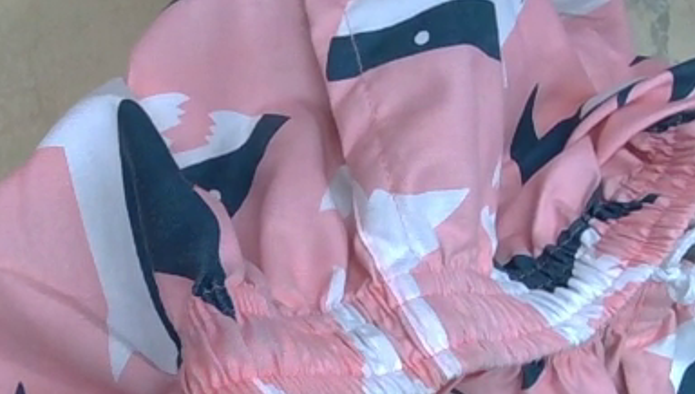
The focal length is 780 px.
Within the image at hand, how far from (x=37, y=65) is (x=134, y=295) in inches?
6.16

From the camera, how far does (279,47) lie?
21.0cm

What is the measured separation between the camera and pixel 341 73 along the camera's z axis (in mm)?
200

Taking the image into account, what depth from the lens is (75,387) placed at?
160 mm

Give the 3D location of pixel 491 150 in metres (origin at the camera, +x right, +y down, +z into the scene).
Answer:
(0.034, -0.011, 0.201)

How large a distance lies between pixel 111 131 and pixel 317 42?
0.061m

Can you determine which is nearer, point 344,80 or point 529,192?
point 344,80

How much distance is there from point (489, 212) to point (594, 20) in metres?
0.190

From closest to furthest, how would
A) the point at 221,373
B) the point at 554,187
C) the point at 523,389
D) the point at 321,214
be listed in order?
the point at 221,373 < the point at 321,214 < the point at 554,187 < the point at 523,389

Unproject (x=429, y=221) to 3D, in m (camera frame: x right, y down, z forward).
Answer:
(0.018, 0.006, 0.184)

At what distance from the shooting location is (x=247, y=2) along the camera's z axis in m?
0.213

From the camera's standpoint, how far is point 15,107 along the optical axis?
0.891ft

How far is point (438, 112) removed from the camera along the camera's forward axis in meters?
0.195

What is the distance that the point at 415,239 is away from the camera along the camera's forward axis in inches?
7.14

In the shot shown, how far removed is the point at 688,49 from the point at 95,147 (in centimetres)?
37.0

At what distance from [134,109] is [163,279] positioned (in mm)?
44

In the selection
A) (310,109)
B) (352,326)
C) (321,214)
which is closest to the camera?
(352,326)

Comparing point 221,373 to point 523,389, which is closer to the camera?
point 221,373

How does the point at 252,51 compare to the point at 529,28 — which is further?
the point at 529,28

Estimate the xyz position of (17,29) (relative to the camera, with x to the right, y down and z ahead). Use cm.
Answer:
(-12.0, -6.1, 27.7)

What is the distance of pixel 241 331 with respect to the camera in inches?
5.47

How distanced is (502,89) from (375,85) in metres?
0.035

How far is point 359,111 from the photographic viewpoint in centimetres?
19.5
